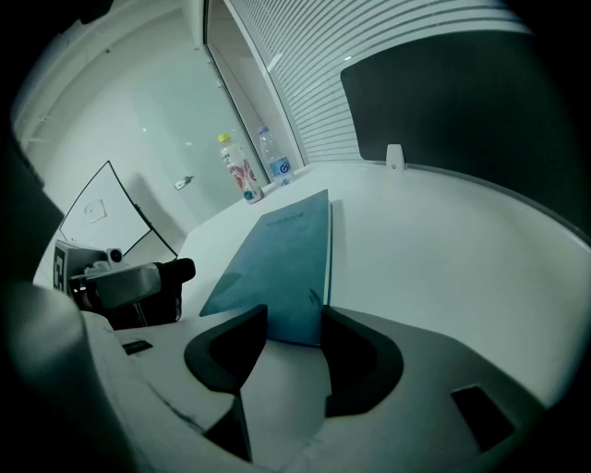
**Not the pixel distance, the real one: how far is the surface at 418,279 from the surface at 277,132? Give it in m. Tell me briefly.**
Close to 1.957 m.

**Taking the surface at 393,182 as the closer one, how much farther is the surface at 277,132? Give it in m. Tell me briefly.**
Close to 1.282 m.

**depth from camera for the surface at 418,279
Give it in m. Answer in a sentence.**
That's 0.092 m.

